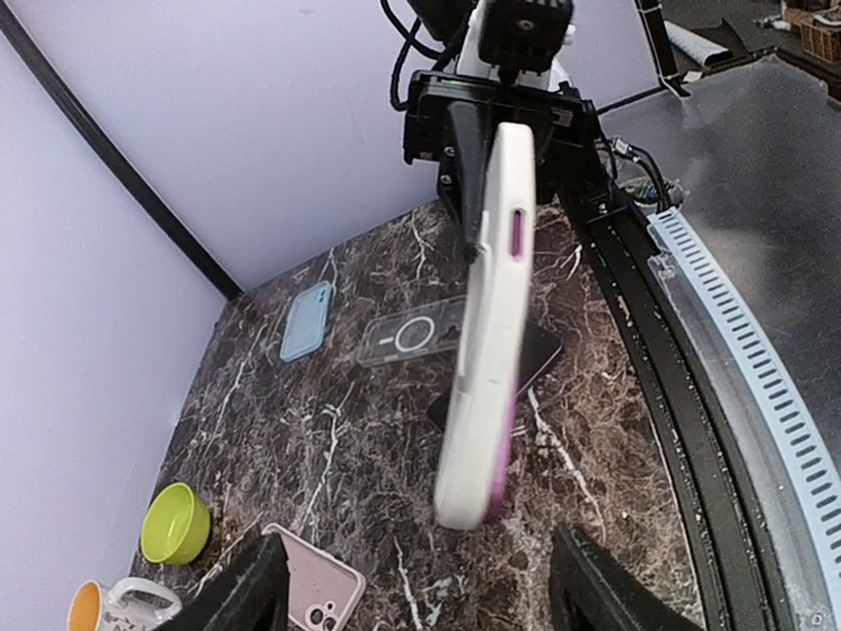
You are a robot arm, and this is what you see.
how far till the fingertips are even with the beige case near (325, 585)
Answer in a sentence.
The gripper's remaining advance to be level with the beige case near (325, 585) is 171mm.
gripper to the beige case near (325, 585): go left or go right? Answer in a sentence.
The side of the gripper that the beige case near (325, 585) is on is the left.
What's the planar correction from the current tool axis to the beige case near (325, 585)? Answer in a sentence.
The in-plane displacement from the gripper axis to the beige case near (325, 585) amounts to 83mm to the left and 291mm down.
